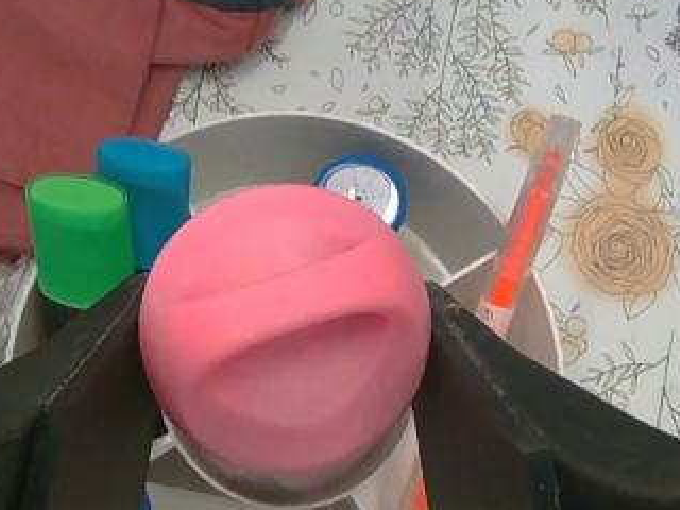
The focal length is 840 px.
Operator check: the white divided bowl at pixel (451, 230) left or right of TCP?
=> right
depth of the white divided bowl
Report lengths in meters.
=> 0.253 meters
